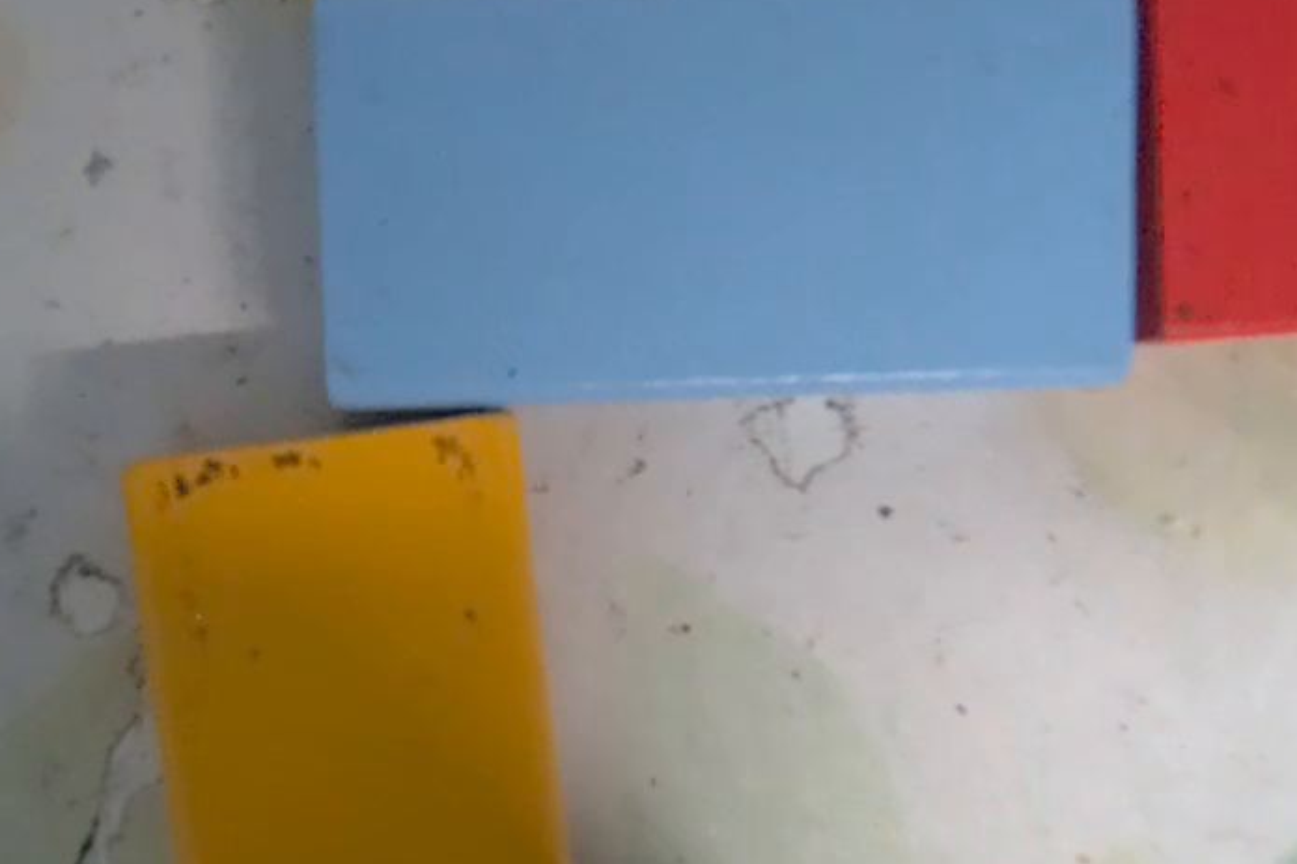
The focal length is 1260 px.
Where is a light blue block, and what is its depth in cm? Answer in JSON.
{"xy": [650, 185], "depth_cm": 8.9}
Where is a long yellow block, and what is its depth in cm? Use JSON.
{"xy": [327, 558], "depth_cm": 8.8}
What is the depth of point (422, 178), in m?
0.088
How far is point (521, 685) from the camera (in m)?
0.090
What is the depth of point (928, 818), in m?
0.107
